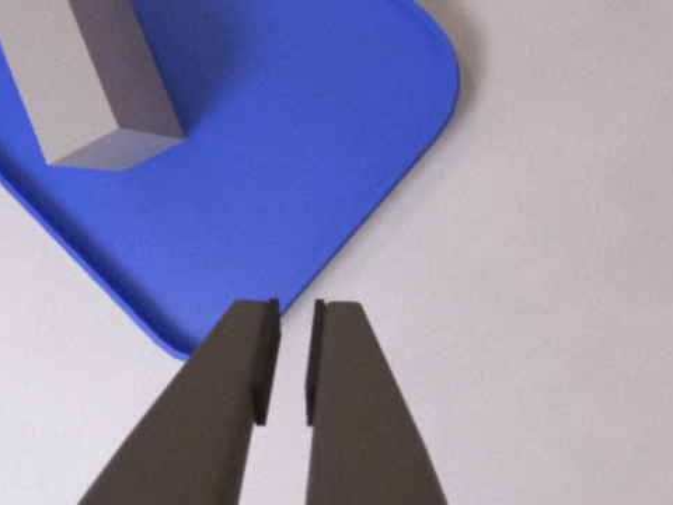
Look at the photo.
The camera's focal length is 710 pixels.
how far away is the point at (600, 143) from the camera in this shot
About 0.316 m.
Give me the range from the camera to the tray at pixel (248, 157).
About 0.361 m.
distance from camera to the block at pixel (86, 82)?
About 0.316 m.
Along the viewing direction, how far away is the point at (470, 156)?
About 0.333 m.
For this image, is the camera closer to the point at (421, 44) or not, when compared with the point at (35, 376)?
Yes.
